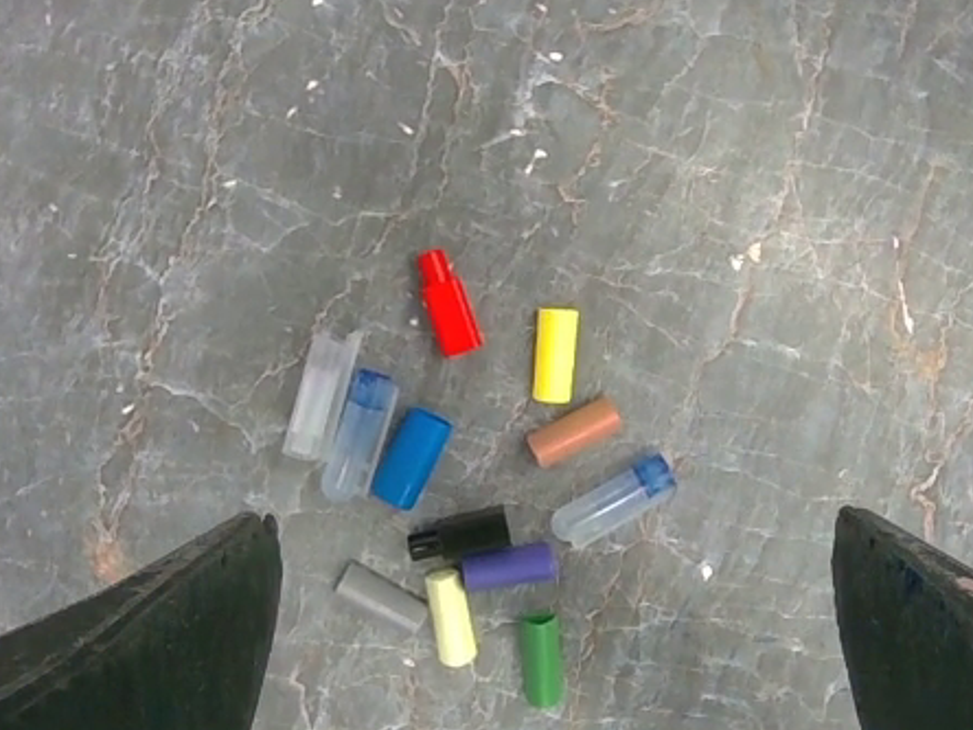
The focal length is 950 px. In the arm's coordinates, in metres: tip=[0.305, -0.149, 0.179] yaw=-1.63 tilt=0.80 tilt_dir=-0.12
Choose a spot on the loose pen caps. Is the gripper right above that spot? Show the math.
Loose pen caps: pixel (463, 538)
Spot straight below the gripper: (527, 423)
Error right in the image: about -0.021 m
Error up in the image: about -0.036 m
Image right, in the arm's axes = (cos(yaw), sin(yaw)) = (cos(-1.63), sin(-1.63)) = (-0.059, -0.998)
Image up, in the arm's axes = (-sin(yaw), cos(yaw)) = (0.998, -0.059)
Move = error right * image right + error up * image up = -0.021 * (-0.059, -0.998) + (-0.036) * (0.998, -0.059) = (-0.035, 0.023) m
Target = tip + move = (0.305, -0.149) + (-0.035, 0.023) = (0.270, -0.126) m
Distance to move = sqrt((-0.035)^2 + 0.023^2) = 0.042 m
Lined up (within 0.02 m)? 0.042 >= 0.02, so no
